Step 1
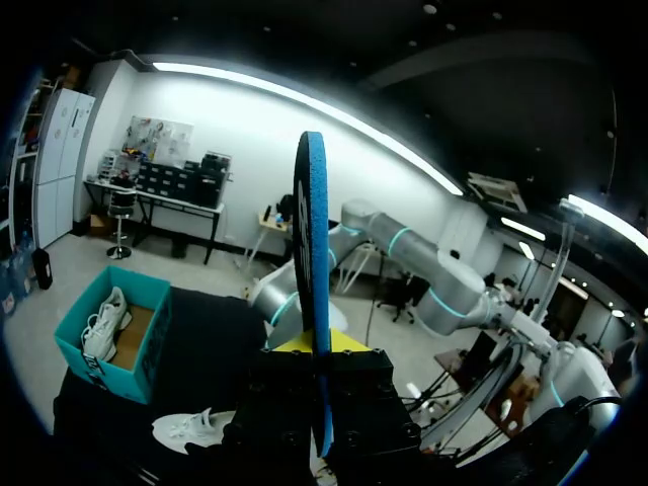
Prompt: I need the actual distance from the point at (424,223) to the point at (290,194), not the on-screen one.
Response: About 2.86 m apart.

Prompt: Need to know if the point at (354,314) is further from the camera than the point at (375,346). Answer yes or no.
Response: Yes

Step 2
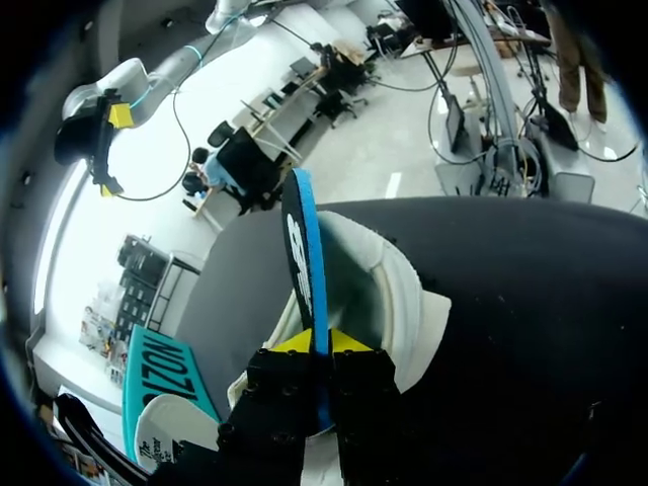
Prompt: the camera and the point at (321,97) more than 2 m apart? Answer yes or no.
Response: Yes

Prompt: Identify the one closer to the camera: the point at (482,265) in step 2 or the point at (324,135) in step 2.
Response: That would be the point at (482,265) in step 2.

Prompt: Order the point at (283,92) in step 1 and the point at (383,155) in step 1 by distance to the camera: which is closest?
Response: Pretty sure it's the point at (283,92) in step 1.

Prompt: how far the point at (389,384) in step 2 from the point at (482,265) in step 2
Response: It comes to 0.14 m.

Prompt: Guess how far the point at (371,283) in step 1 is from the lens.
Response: Depth: 4.05 m.

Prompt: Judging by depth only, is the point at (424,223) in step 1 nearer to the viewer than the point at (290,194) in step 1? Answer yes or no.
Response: No

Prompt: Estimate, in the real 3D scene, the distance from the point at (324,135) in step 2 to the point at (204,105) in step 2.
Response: Close to 1.89 m.

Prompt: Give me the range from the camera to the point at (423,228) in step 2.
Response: I'd estimate 0.20 m.

